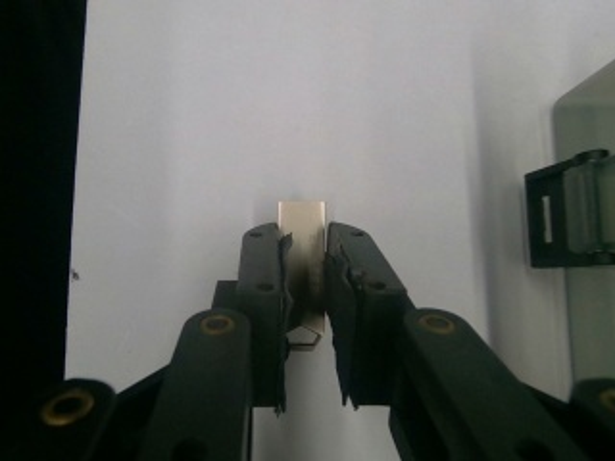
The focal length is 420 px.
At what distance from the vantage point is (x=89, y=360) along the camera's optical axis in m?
0.115

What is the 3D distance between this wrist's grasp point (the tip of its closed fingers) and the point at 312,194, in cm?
2.1

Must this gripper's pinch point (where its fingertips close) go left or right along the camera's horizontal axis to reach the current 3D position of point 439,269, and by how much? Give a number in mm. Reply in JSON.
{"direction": "right", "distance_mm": 40}

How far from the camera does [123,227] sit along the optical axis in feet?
0.393

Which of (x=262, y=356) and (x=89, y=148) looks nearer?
(x=262, y=356)

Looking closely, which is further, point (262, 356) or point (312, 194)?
point (312, 194)

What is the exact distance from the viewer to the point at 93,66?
125mm

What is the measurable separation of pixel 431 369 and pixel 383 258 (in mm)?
28

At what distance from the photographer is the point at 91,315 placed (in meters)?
0.116

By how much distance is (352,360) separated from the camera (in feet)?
0.251

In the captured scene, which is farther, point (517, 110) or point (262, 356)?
point (517, 110)

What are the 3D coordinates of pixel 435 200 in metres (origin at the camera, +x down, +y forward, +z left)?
(-0.009, 0.127, -0.037)

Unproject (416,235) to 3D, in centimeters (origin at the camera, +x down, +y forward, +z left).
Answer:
(0.1, 12.6, -3.1)

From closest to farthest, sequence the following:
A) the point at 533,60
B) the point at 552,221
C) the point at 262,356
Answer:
the point at 262,356 → the point at 552,221 → the point at 533,60

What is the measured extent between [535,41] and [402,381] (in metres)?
0.118

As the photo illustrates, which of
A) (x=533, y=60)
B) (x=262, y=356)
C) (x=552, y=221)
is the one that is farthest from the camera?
(x=533, y=60)

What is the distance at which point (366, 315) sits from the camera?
2.88 inches

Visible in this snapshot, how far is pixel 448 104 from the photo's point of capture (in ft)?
0.428

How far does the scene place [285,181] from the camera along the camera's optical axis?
0.125 metres

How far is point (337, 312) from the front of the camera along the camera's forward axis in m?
0.085

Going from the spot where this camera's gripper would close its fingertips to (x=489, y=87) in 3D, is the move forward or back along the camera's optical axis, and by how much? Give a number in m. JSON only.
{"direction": "forward", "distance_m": 0.019}

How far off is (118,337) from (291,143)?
7.6 centimetres

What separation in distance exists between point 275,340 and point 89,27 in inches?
4.66

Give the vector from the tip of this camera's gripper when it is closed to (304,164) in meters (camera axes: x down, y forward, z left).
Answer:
(-0.026, 0.013, -0.001)

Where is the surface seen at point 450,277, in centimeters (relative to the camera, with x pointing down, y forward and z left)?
(1.4, 12.5, -4.1)

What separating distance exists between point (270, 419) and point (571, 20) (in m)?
0.151

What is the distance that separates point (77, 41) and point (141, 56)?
2.2cm
